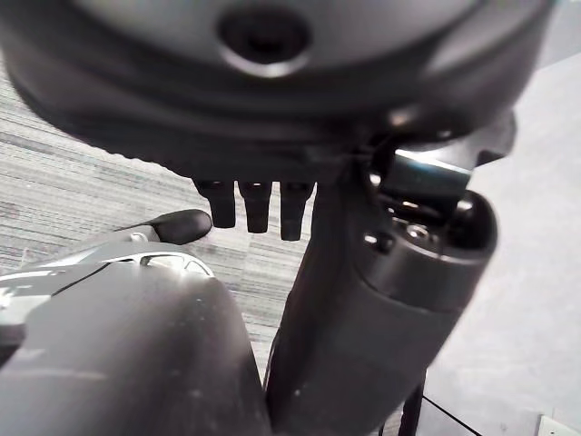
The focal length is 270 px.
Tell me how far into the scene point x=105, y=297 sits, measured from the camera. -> 10.0cm
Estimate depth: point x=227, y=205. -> 15.0cm
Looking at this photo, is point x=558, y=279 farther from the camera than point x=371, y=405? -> yep
